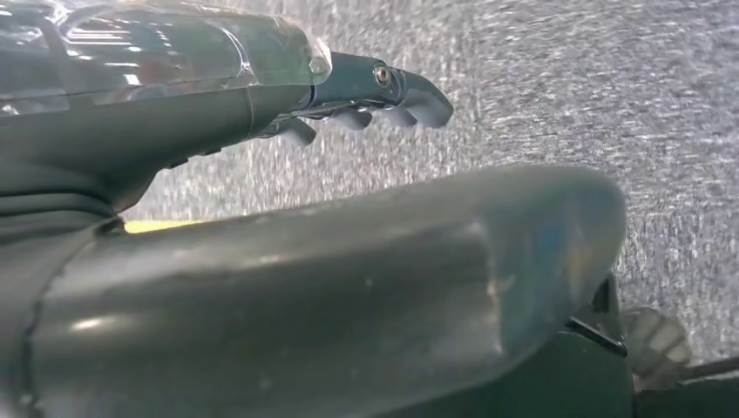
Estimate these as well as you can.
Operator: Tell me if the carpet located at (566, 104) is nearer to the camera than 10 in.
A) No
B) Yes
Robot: A)
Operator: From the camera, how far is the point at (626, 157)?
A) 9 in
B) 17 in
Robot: B)
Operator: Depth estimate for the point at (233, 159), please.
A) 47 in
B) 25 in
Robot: B)
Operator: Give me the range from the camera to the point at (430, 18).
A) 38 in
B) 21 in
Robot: B)
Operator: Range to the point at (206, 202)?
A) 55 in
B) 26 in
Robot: B)
